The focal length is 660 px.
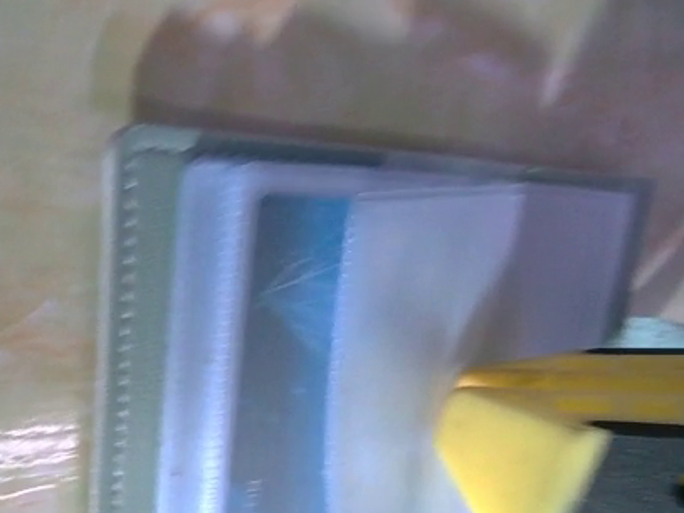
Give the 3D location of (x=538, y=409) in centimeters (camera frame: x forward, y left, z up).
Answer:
(12.7, -3.7, -2.9)

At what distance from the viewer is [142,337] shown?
115 millimetres

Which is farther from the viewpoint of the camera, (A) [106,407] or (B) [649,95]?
(B) [649,95]

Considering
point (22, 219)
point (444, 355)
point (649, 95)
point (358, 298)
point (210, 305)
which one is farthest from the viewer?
point (649, 95)

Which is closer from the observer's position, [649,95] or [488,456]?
[488,456]

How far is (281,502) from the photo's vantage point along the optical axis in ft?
0.459

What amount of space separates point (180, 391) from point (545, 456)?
0.068 m

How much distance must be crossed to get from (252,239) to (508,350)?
0.089 m

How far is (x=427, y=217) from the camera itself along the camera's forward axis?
0.151m

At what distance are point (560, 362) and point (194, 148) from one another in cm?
10.2

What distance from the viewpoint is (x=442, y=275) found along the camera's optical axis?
0.514ft

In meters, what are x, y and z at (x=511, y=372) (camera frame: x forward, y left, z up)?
(0.157, -0.040, -0.027)

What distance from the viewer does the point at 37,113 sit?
98 mm

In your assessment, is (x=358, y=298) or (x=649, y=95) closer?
(x=358, y=298)

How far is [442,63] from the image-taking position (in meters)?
0.147

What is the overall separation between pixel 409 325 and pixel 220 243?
54mm

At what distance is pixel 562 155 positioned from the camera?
17.9cm

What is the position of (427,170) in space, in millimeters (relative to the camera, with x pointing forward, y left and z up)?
(150, -19, 19)

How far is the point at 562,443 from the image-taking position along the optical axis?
0.116 metres

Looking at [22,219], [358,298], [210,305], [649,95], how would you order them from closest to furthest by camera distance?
[22,219]
[210,305]
[358,298]
[649,95]

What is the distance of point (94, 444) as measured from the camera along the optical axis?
4.46 inches

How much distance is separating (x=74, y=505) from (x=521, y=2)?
14.3 centimetres
